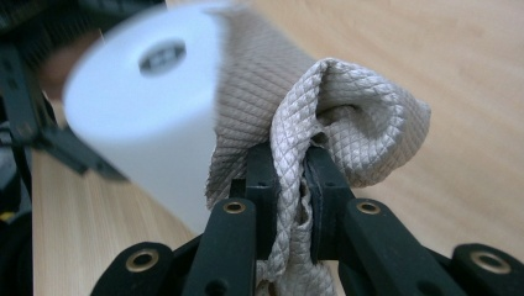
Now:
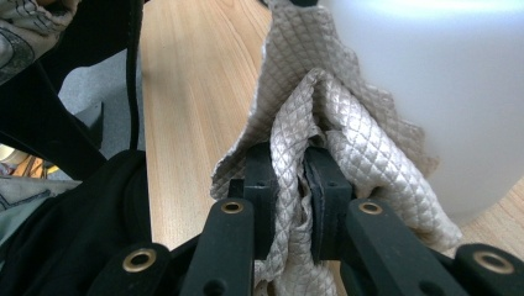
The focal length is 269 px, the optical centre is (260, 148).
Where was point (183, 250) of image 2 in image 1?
on the gripper
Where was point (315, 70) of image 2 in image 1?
moved
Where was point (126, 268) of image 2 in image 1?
on the gripper
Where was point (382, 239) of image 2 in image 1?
on the gripper
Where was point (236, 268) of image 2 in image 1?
on the gripper
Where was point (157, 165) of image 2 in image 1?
[43, 226]
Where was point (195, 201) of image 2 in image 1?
[79, 253]
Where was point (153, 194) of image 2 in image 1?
[38, 255]
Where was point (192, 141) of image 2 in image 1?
[78, 196]
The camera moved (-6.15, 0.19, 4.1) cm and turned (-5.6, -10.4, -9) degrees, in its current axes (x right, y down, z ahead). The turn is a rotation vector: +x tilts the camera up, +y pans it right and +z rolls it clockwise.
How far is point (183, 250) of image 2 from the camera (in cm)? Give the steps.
Same point in image 1: it moves with the camera, so can't triangulate
Estimated depth ≈ 6.6 cm
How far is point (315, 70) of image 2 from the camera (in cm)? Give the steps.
Same point in image 1: it moved, so can't triangulate
Estimated depth ≈ 8.5 cm
